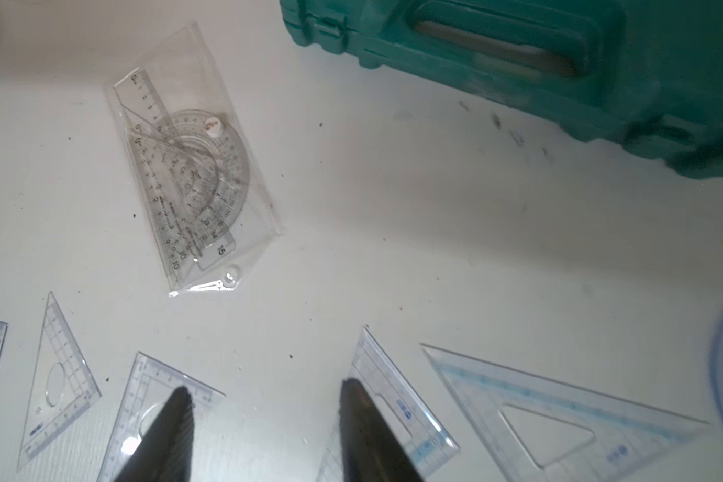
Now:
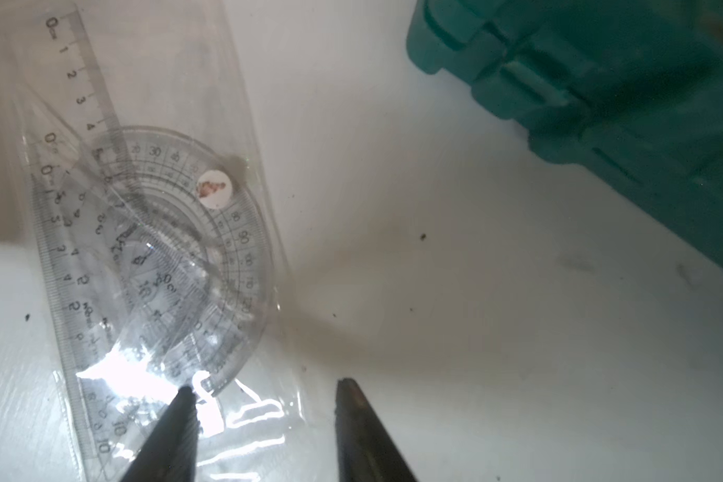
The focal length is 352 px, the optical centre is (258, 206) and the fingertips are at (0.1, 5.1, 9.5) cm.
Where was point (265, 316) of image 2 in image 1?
[247, 184]
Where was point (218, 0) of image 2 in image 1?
[204, 46]
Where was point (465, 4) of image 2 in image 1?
[288, 9]
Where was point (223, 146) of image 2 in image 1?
[216, 109]
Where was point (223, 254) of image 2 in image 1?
[223, 159]
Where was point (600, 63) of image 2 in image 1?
[344, 13]
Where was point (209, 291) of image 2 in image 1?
[218, 179]
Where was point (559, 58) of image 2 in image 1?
[333, 17]
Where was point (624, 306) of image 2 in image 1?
[433, 131]
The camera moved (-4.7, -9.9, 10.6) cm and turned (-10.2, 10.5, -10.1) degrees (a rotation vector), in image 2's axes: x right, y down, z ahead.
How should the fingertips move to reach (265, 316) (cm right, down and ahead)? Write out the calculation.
Match in image 1: (247, 184)
Lens distortion: small
Corrected for the turn = (247, 184) rotated by (10.2, -10.5, 10.1) degrees = (190, 111)
Shift in y = 111 - 316 = -205 px
Pixels from centre = 111 - 206 = -95 px
Depth = (focal length * move down - pixels from centre * move ahead) / shift = (352 * (-9.9) - (-95) * 10.6) / (-205) = (-3484.8 - (-1007)) / (-205) = -2477.8 / (-205) = 12.1 cm
Right of the camera ≈ 0.2 cm
Down from the camera ≈ 3.5 cm
From the fingertips = (right, down, depth) - fingertips = (0.2, 3.5, 12.1) - (0.1, 5.1, 9.5) = (0.1, -1.6, 2.6) cm
Would the fingertips close on that exact spot? no
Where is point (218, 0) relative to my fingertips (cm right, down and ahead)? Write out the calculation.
Match in image 1: (204, 46)
Lens distortion: small, but non-square pixels can throw off triangulation
Depth by eye ≈ 12.9 cm
Right of the camera ≈ -1.5 cm
Down from the camera ≈ -7.1 cm
From the fingertips = (right, down, depth) - fingertips = (-1.5, -7.1, 12.9) - (0.1, 5.1, 9.5) = (-1.6, -12.2, 3.4) cm
Would the fingertips close on that exact spot? no
